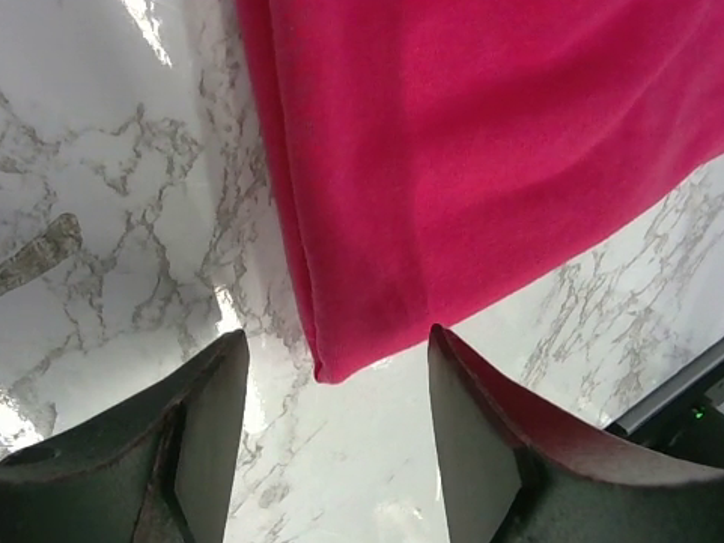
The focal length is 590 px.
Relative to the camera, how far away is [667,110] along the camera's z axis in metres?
0.19

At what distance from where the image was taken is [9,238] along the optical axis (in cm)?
11.0

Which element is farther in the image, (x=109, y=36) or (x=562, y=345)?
(x=562, y=345)

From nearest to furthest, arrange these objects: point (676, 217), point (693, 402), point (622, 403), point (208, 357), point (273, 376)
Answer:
point (208, 357) → point (273, 376) → point (676, 217) → point (622, 403) → point (693, 402)

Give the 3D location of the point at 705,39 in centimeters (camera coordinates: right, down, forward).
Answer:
(11.1, -7.5, 19.3)

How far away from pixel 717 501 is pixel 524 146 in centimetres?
13.1

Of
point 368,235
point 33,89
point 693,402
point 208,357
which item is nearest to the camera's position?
point 33,89

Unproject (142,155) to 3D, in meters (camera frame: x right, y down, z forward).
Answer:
(-0.044, -0.023, 0.117)

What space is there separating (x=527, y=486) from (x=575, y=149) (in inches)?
4.94

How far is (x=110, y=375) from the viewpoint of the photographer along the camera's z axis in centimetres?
14.2

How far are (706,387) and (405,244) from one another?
1.495 ft

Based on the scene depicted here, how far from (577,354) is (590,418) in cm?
10.2

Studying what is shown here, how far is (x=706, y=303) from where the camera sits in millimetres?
401

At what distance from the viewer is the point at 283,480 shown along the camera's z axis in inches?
8.40

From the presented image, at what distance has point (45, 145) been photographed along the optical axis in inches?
4.13

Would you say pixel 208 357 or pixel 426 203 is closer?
pixel 208 357

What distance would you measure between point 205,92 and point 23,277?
52mm

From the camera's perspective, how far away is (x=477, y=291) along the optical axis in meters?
0.18

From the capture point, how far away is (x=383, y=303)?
162mm

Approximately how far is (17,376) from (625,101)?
0.577 ft

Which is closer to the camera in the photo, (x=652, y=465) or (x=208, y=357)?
(x=652, y=465)

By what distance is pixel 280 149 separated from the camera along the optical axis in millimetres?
131

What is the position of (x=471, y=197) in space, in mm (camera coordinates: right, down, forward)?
(30, -20, 163)
